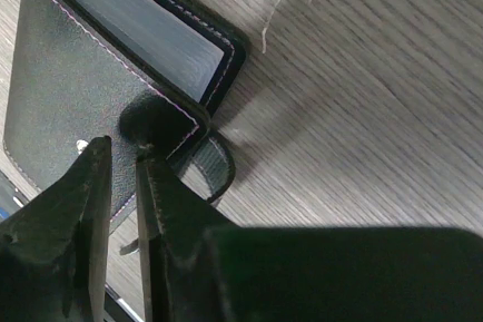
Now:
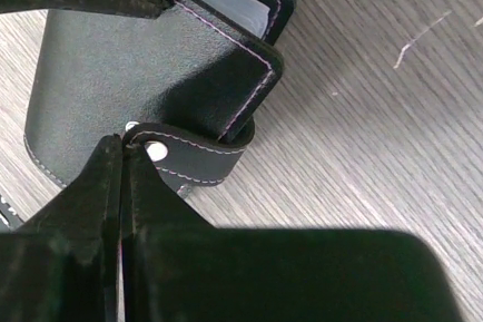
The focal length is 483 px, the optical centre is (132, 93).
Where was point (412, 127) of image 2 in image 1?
[301, 112]
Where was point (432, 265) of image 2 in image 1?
on the gripper
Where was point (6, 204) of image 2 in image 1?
hidden
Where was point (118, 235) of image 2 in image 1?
on the gripper
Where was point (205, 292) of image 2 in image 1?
on the gripper
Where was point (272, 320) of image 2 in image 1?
on the gripper
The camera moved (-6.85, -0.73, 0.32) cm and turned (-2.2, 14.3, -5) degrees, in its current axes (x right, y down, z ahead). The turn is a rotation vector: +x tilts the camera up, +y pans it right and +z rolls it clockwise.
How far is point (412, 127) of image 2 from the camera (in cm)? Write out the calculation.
Same point in image 1: (301, 112)
Lens distortion: small
With the camera's turn undone = (301, 112) rotated by (2.2, -14.3, 5) degrees = (173, 102)
Disparity in x = 173 − 412 = -239 px
Pixels from centre = 173 − 132 = 41 px
Depth = (focal length × move right − pixels from centre × move ahead) ÷ disparity = (483 × (-6.85) − 41 × 0.32) ÷ (-239) = (-3308.55 − 13.12) ÷ (-239) = -3321.67 ÷ (-239) = 13.9 cm
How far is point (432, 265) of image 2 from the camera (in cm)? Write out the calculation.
Same point in image 1: it moves with the camera, so can't triangulate
Depth ≈ 3.3 cm
